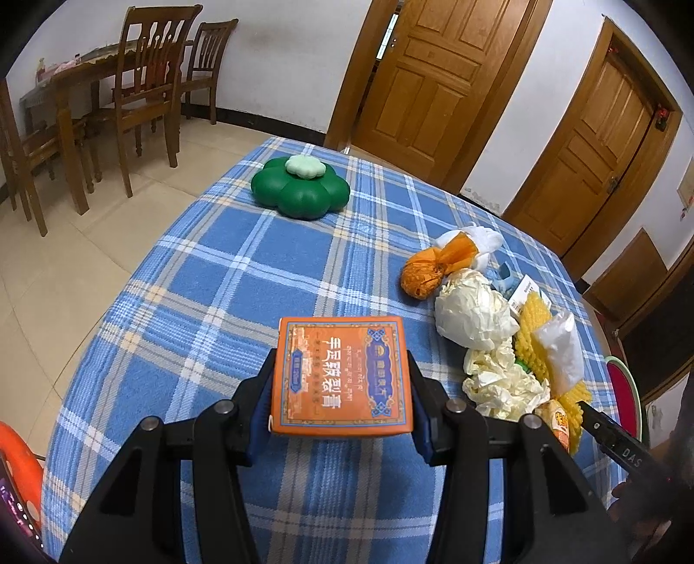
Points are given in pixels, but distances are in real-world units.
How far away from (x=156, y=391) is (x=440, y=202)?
15.07 inches

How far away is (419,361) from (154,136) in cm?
224.6

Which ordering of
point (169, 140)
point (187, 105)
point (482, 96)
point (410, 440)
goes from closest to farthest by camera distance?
point (410, 440) → point (169, 140) → point (482, 96) → point (187, 105)

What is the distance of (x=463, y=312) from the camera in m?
0.149

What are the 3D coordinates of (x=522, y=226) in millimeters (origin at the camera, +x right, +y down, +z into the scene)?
(1447, -492, 1766)

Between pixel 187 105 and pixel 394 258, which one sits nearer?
pixel 394 258

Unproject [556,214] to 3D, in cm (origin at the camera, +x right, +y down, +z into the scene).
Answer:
(171.0, -58.8, 158.4)

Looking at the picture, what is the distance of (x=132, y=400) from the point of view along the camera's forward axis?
0.332ft

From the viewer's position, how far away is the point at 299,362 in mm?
86

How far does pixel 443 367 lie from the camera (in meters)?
0.173

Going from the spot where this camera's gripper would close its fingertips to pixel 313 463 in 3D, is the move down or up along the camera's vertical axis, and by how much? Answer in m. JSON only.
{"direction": "down", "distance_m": 0.055}

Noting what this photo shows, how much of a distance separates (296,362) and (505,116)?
1.783 m

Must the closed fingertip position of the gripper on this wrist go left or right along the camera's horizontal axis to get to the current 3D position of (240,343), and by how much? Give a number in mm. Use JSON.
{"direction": "left", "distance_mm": 60}

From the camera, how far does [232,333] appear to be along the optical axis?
0.485 feet

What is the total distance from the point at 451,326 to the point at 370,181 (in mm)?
235

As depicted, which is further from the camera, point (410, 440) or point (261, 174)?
point (261, 174)

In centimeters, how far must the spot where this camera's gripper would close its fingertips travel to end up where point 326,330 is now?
4.3

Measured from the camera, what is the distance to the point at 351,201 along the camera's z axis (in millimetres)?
277

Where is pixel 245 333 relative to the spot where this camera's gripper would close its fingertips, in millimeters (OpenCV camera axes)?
(-59, -7, 20)

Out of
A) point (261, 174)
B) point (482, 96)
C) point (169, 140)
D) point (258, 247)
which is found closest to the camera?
point (258, 247)

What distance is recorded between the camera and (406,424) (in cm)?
7.7

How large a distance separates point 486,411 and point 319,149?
37.6cm

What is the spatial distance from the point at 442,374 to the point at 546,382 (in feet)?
0.256

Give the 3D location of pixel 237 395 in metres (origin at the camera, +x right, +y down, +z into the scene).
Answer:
(-0.036, 0.036, 0.080)

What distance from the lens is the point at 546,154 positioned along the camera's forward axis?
117.5 centimetres

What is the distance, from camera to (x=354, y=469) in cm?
11.7

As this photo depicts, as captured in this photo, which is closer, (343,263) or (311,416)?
(311,416)
